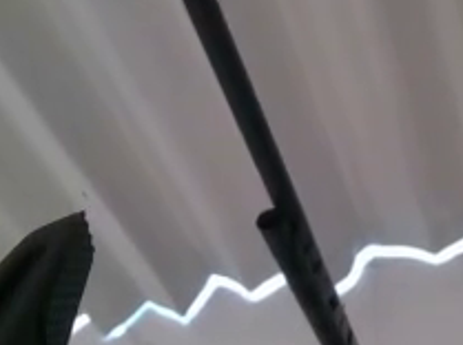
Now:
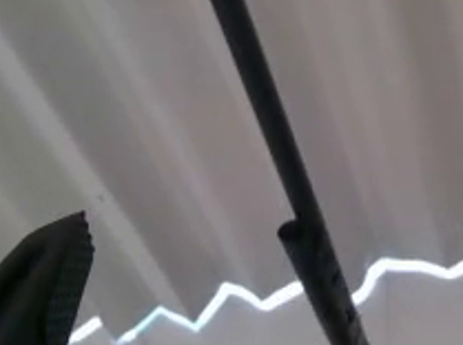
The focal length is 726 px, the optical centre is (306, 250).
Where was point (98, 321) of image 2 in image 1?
[86, 318]
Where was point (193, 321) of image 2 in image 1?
[182, 315]
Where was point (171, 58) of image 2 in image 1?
[151, 52]
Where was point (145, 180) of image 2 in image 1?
[129, 175]
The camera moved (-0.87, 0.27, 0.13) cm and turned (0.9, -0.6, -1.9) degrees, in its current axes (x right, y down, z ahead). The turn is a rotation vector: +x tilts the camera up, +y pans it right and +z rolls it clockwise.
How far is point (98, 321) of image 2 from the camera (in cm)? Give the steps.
Match in image 1: (86, 318)
Lens distortion: small
With the camera's turn undone = (86, 318) rotated by (-0.9, 0.6, 1.9) degrees = (92, 322)
Parallax in x = 92 - 98 = -6 px, too small to triangulate
Estimated depth ≈ 166.3 cm
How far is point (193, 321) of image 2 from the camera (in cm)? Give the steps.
Match in image 1: (182, 315)
Lens distortion: small
With the camera's turn undone = (182, 315) rotated by (-0.9, 0.6, 1.9) degrees = (187, 322)
Parallax in x = 187 - 193 = -6 px, too small to triangulate
Estimated depth ≈ 158.4 cm
